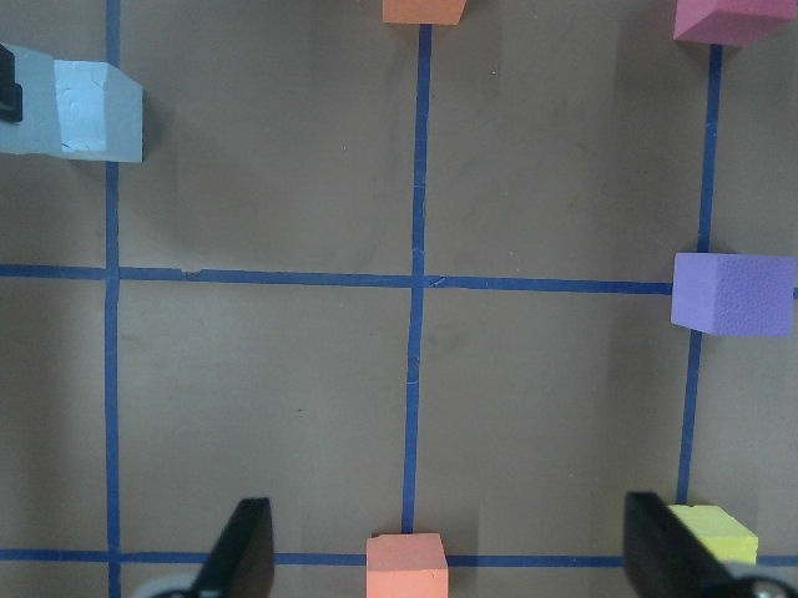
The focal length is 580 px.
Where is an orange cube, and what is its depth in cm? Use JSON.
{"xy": [405, 566], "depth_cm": 44.2}
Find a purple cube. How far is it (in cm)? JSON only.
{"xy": [727, 295], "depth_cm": 42.1}
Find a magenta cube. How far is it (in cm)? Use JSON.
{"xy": [707, 21], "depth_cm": 42.5}
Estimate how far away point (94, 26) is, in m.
0.45
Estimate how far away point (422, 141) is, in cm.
46.4
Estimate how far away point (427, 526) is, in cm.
49.5
